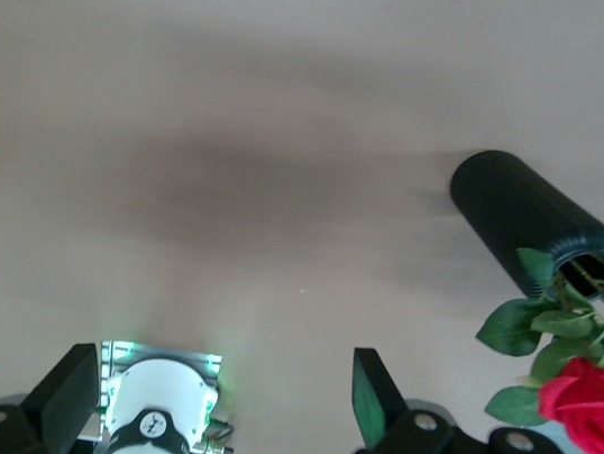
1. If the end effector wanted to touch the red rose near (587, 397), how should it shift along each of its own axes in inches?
right by 9.2 in; down by 3.5 in; forward by 4.5 in
